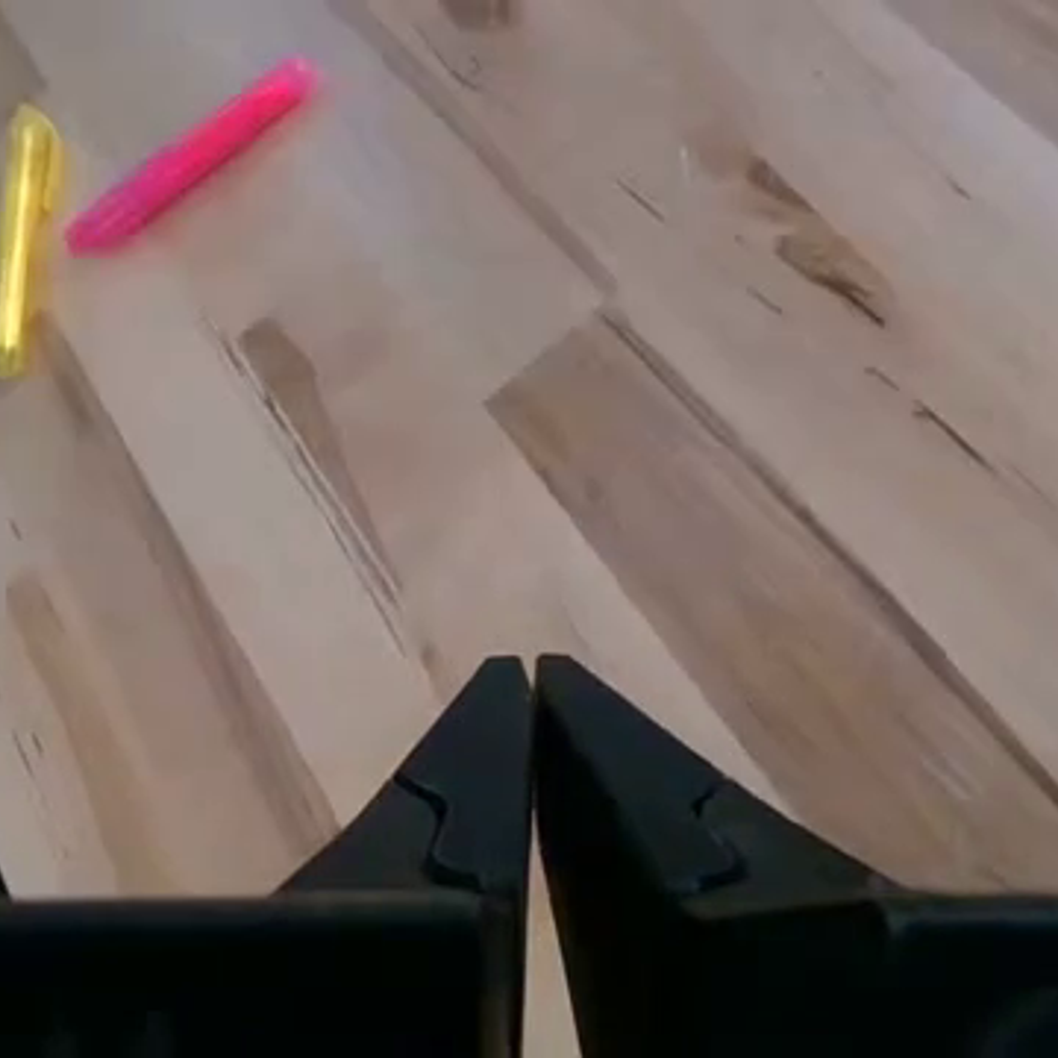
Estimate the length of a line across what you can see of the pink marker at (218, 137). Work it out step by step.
True size ≈ 9.0 cm
Edges: (72, 248), (312, 68)
Size in pixels = sqrt((312 - 72)^2 + (248 - 68)^2) = 300 px
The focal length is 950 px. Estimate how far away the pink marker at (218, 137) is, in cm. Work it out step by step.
Depth = focal length * true size / size in pixels = 950 * 9.0 / 300 = 28.5 cm
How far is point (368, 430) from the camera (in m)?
0.247
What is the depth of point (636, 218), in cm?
23.3
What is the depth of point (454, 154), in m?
0.254
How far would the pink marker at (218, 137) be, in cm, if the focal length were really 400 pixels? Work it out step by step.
Depth = focal length * true size / size in pixels = 400 * 9.0 / 300 = 12.0 cm
